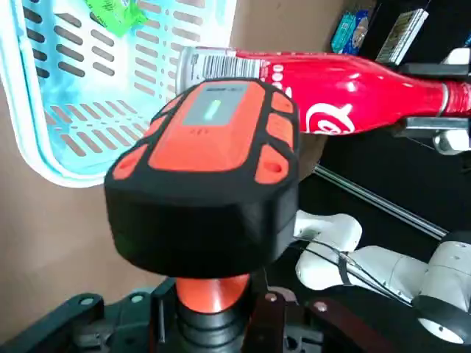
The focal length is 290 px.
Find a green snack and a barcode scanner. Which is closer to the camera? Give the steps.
Green snack: at (118, 15), depth ≈ 36.6 cm
Barcode scanner: at (202, 195), depth ≈ 7.2 cm
Depths: 7.2 < 36.6
Closer: barcode scanner
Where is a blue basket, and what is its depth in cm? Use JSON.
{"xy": [85, 88], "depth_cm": 41.8}
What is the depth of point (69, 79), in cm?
39.7
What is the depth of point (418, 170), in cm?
118.7
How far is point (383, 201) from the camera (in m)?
1.337
